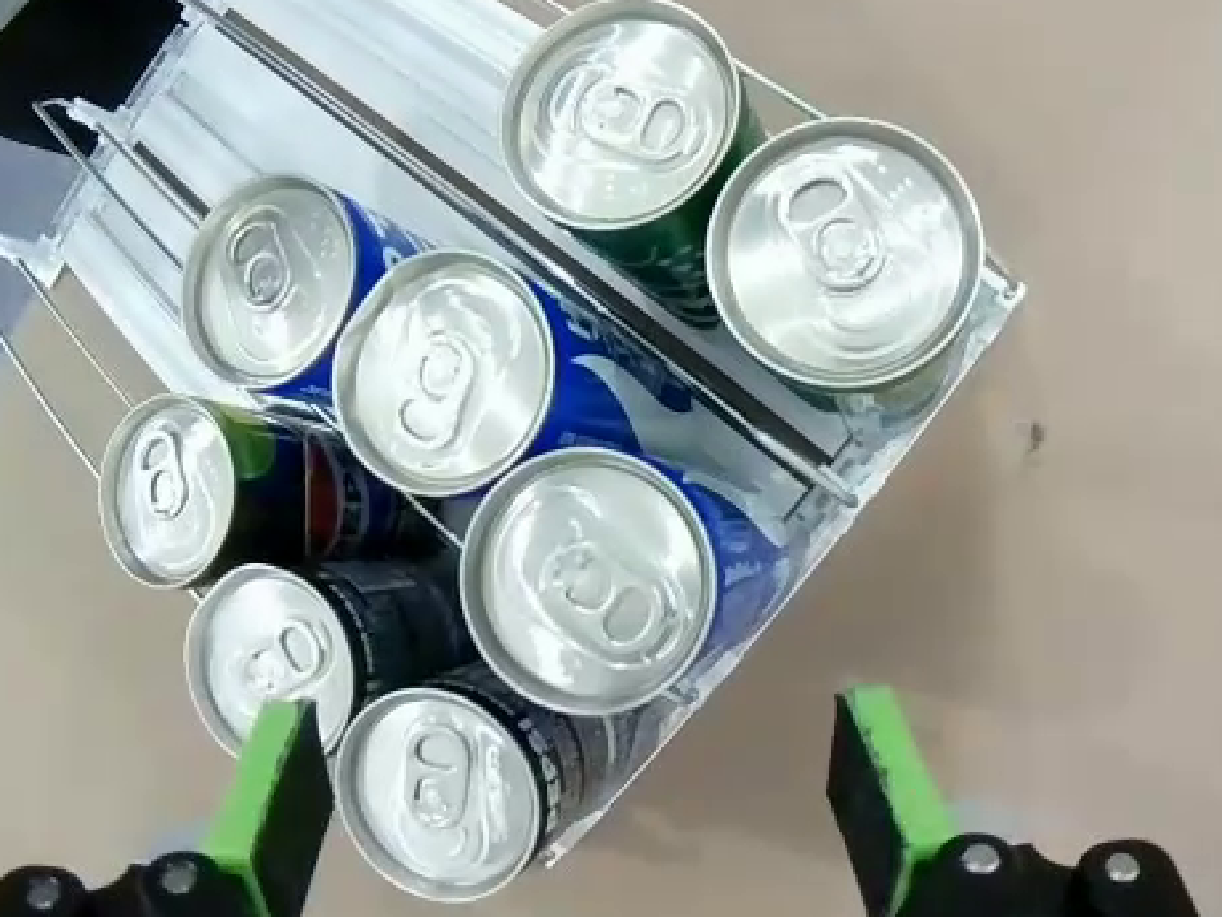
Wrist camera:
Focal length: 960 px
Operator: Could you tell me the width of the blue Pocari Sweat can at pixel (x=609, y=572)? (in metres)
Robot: about 0.054 m
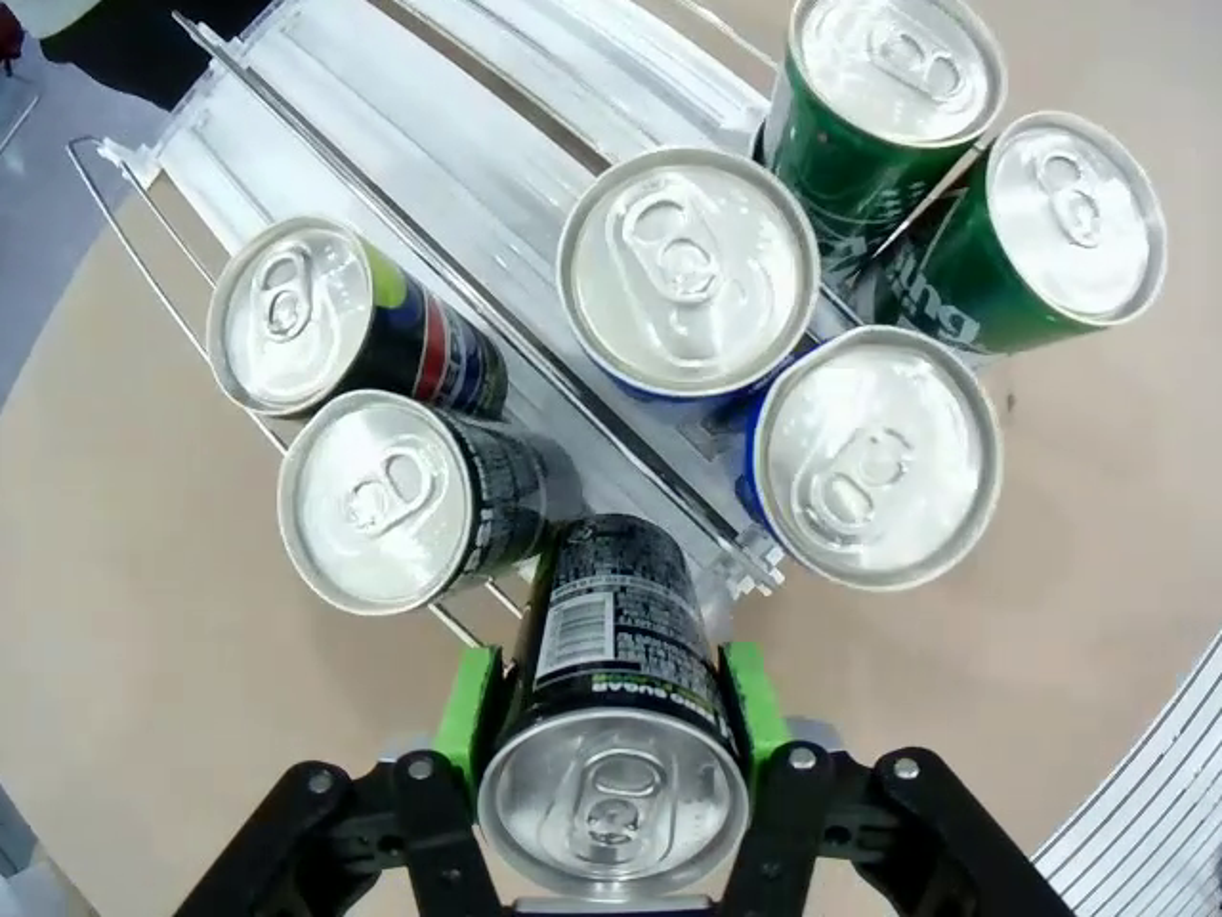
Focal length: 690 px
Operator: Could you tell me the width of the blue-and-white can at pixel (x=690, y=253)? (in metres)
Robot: about 0.052 m
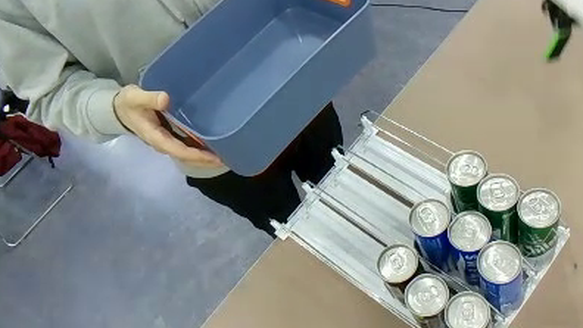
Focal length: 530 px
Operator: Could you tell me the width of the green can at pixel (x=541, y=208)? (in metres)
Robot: about 0.046 m
